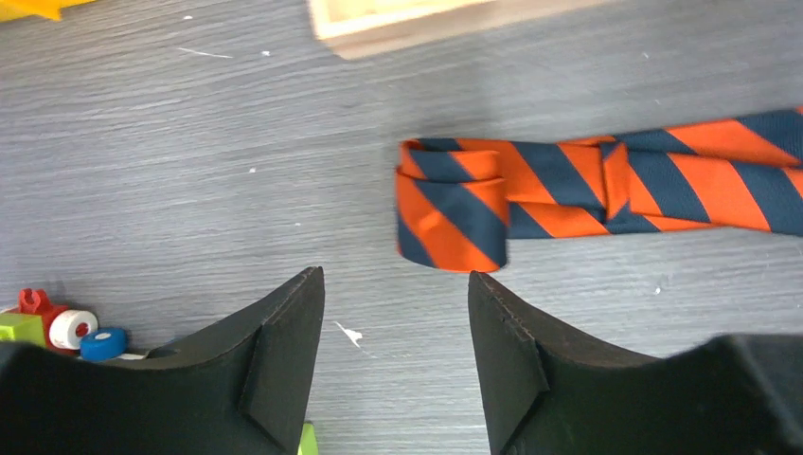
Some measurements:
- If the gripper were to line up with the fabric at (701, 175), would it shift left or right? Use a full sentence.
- For alignment with the fabric, the direction of travel is right.
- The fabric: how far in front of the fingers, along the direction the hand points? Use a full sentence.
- Moving straight along its axis, the tool tip reaches the level of the fabric after 0.077 m.
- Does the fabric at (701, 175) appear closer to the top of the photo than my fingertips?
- Yes.
